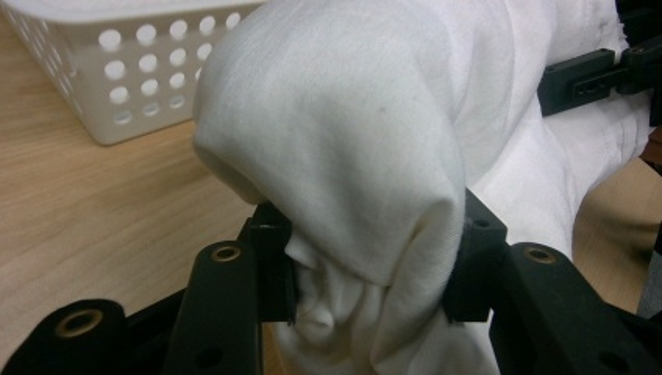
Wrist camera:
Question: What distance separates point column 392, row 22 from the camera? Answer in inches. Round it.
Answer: 3

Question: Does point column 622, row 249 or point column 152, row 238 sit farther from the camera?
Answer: point column 622, row 249

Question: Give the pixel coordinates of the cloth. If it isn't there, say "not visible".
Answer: column 344, row 147

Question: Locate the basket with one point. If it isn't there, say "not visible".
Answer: column 117, row 71

